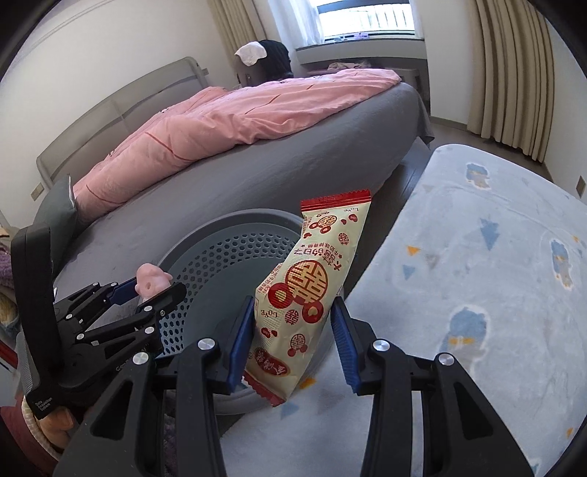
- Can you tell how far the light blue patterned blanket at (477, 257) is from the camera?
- 19.4 centimeters
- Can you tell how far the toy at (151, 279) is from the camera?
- 17.0 centimeters
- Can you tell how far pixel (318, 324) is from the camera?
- 10.4 centimeters
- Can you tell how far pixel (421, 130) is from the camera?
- 83.1 centimeters
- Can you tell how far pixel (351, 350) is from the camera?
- 7.4 centimeters
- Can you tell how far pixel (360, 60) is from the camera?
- 156.6 centimeters
